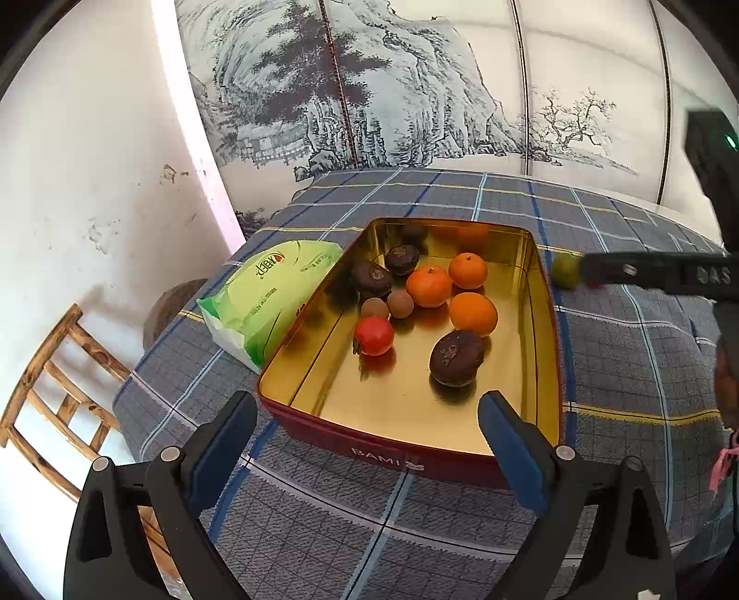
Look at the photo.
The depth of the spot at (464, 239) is 29.1 centimeters.
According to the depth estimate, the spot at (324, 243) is 27.7 centimeters from the camera.
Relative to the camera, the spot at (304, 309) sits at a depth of 20.8 centimeters.
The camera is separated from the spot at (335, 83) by 57.6 centimeters.
